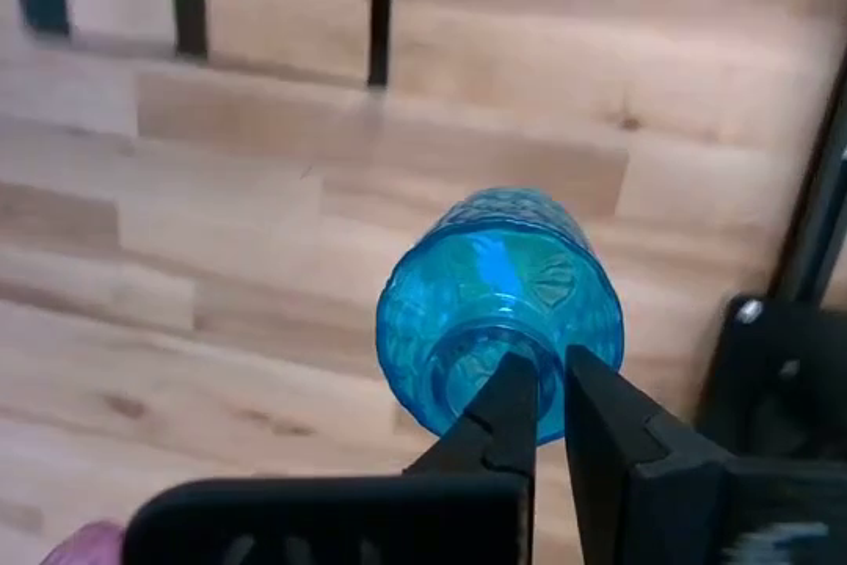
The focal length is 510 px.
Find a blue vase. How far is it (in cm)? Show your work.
Pixel: (498, 289)
Endpoints: (413, 415), (586, 242)
Apparent size = √((586 - 413)² + (415 - 242)²) = 245 px
Actual size ≈ 5.6 cm
Distance = focal length · actual size / apparent size = 510 · 5.6 / 245 = 11.7 cm
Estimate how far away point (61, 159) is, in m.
0.32
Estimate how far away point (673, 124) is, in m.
0.26
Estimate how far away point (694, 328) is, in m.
0.29
